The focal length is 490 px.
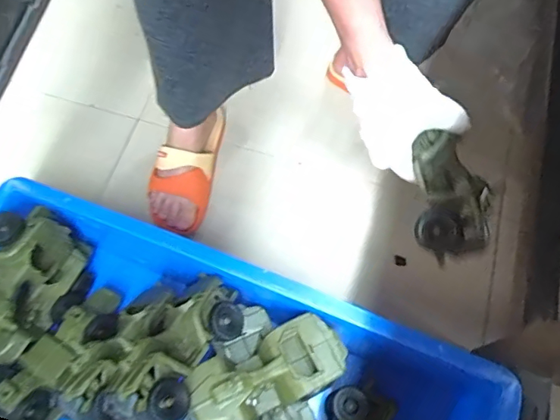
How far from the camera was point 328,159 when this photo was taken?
0.793 m

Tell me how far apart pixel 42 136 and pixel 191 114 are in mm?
426

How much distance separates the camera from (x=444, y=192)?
52.5cm

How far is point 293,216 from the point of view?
762mm

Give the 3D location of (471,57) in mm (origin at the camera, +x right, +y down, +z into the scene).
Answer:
(337, -268, 875)

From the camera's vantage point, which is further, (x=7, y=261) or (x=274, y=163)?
(x=274, y=163)

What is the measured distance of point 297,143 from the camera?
0.802 m

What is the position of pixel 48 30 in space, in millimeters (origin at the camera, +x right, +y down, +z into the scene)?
(-436, -338, 896)

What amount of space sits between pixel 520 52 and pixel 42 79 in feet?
2.807

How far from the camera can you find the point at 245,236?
0.740 m

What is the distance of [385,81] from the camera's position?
0.465m

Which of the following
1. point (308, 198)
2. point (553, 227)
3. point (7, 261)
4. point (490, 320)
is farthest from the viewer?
point (308, 198)

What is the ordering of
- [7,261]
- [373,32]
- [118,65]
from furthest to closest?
1. [118,65]
2. [7,261]
3. [373,32]

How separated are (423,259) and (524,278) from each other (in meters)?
0.157

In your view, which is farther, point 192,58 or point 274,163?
point 274,163

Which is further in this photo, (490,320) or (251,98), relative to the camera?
(251,98)

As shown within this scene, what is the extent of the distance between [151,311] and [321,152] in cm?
37.8

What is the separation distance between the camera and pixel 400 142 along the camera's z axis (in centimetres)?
50.7

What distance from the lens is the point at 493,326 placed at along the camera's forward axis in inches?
27.00

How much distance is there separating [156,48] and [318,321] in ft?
1.187

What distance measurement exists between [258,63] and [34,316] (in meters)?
0.459

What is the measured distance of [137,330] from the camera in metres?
0.578

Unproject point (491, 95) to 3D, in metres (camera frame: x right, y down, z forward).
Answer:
(0.363, -0.196, 0.855)
